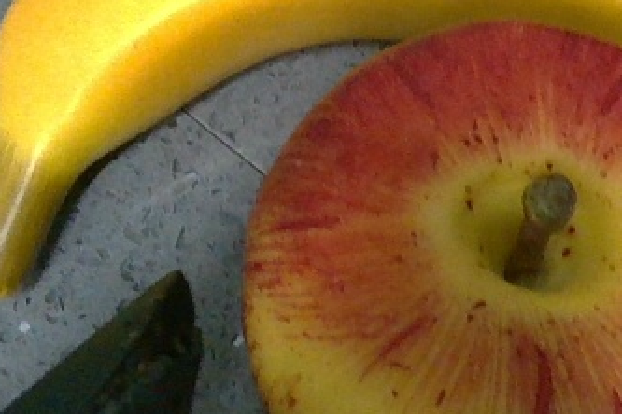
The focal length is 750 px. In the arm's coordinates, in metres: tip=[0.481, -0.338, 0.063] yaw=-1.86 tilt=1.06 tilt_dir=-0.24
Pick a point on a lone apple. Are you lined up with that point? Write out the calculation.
Lone apple: pixel (516, 284)
Going straight down, the gripper lands at: (477, 283)
Gap right in the picture ~ 0.004 m
Gap up in the picture ~ -0.006 m
Picture right, in the arm's axes = (cos(yaw), sin(yaw)) = (cos(-1.86), sin(-1.86)) = (-0.285, -0.958)
Picture up, in the arm's axes = (-sin(yaw), cos(yaw)) = (0.958, -0.285)
Move = gap right * picture right + gap up * picture up = 0.004 * (-0.285, -0.958) + (-0.006) * (0.958, -0.285) = (-0.007, -0.002) m
Target = tip + move = (0.481, -0.338) + (-0.007, -0.002) = (0.474, -0.340) m
Length of the move = sqrt((-0.007)**2 + (-0.002)**2) = 0.007 m
Lined up (within 0.02 m)? 0.007 < 0.02, so yes
